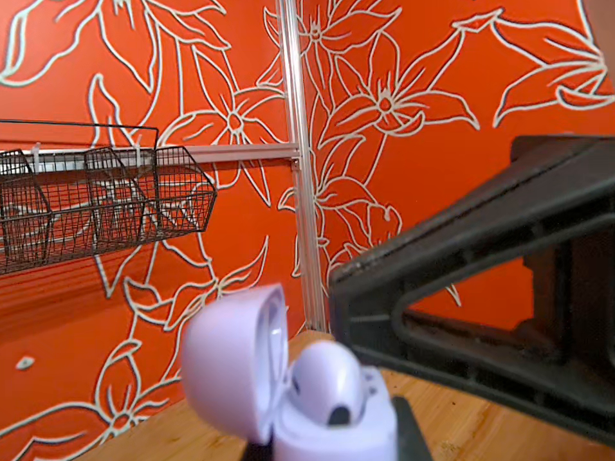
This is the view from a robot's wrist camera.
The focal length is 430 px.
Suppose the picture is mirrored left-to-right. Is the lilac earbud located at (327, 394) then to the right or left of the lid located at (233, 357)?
left

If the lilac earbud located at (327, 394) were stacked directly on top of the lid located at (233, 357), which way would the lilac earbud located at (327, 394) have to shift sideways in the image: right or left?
left

